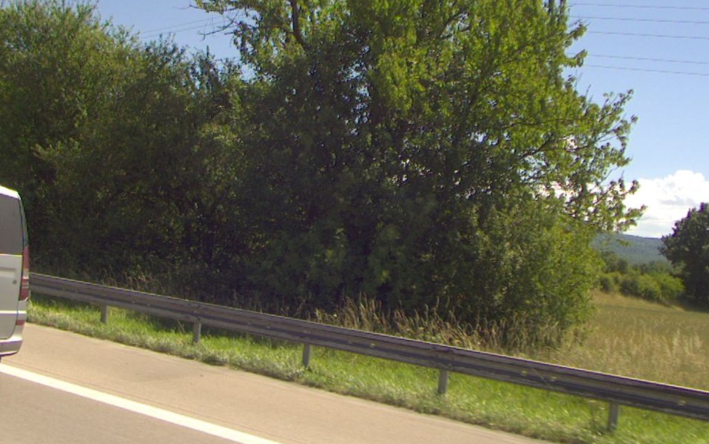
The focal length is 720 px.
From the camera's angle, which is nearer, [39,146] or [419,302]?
[419,302]

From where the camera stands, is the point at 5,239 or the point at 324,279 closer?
the point at 5,239

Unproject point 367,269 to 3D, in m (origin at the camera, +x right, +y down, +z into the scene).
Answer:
(0.29, 1.02, 16.13)

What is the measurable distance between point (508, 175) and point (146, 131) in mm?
9312

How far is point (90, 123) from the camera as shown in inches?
708

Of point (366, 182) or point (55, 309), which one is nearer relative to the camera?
point (55, 309)

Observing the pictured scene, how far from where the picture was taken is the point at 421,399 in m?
8.89

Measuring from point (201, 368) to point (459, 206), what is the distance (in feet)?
25.4

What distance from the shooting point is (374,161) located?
1512 centimetres

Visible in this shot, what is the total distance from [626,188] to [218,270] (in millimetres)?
10711

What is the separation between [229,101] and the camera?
66.2 ft

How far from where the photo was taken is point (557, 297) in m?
15.7

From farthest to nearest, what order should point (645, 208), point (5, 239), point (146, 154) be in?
point (645, 208), point (146, 154), point (5, 239)

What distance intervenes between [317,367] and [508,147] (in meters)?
9.83

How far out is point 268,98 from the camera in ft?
52.2

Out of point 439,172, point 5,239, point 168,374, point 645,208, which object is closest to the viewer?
point 5,239

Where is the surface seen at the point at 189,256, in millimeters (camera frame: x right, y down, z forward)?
(-4248, 847, 18176)

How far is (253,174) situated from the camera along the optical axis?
16003 mm

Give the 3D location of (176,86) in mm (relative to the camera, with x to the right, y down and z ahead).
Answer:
(-4676, -3411, 18767)

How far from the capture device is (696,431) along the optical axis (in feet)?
31.7

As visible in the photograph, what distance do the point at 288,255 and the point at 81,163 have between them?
594 centimetres

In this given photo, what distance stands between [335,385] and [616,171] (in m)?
10.6

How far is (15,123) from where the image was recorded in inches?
784
